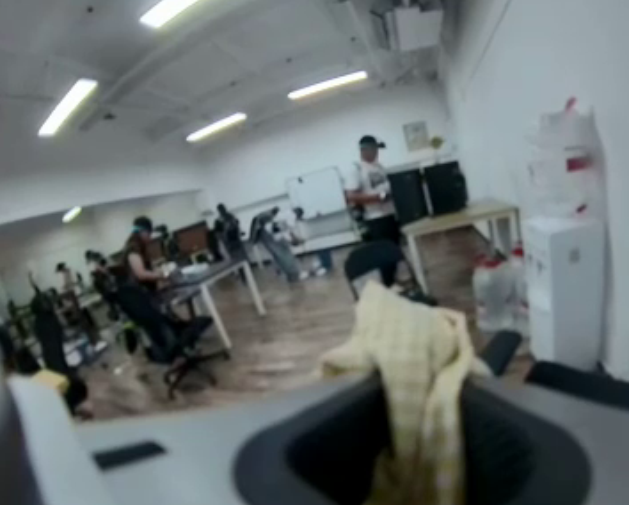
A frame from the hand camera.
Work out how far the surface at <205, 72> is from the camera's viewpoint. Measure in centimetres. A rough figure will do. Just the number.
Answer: 367
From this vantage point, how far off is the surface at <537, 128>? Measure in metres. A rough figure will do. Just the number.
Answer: 0.73
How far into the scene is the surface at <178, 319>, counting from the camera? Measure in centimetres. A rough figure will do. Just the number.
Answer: 227
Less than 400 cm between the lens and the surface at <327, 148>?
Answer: No.
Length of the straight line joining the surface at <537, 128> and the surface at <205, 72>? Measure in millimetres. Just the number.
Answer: 4488
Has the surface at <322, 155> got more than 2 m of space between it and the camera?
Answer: Yes.
